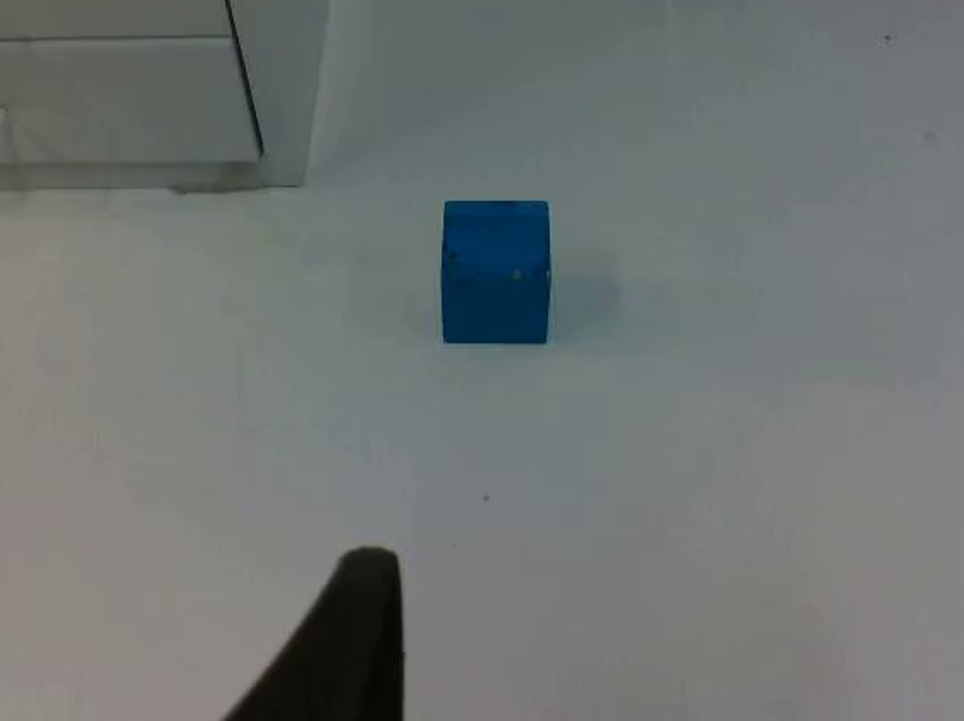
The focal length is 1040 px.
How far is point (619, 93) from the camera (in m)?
0.631
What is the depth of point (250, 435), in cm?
48.1
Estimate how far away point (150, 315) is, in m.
0.529
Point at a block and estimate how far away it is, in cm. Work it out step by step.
Pixel: (497, 270)
Endpoints: (495, 201), (495, 344)
Size in the image = 344 - 201 = 143 px
Actual size ≈ 6.9 cm
Distance from the camera = focal length * actual size / size in the image = 1040 * 6.9 / 143 = 50.2 cm
